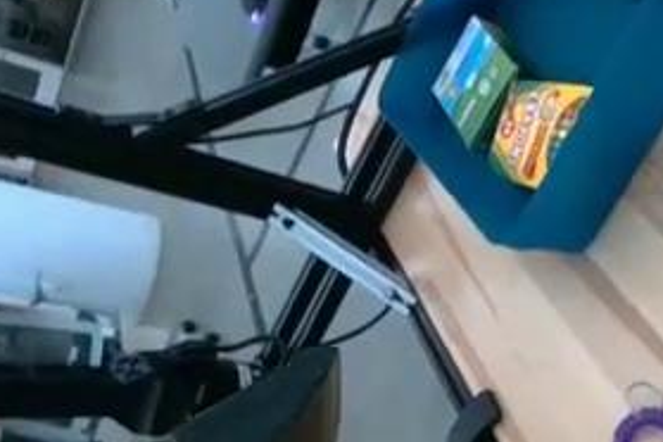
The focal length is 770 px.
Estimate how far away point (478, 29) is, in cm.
60.6
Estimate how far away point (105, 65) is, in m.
4.574
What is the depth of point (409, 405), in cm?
222.2
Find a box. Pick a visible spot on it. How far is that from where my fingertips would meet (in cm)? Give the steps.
Where the fingertips would meet: pixel (516, 378), depth ~ 10.9 cm
Box: pixel (476, 79), depth ~ 59.8 cm
Ahead = object depth - fingertip depth = 59.8 - 10.9 = 48.9 cm
Right of the fingertips ~ 1.6 cm
Down from the fingertips ~ -14.8 cm
Total distance = sqrt(ahead**2 + right**2 + down**2) = sqrt(48.9**2 + 1.6**2 + (-14.8)**2) = 51.1 cm
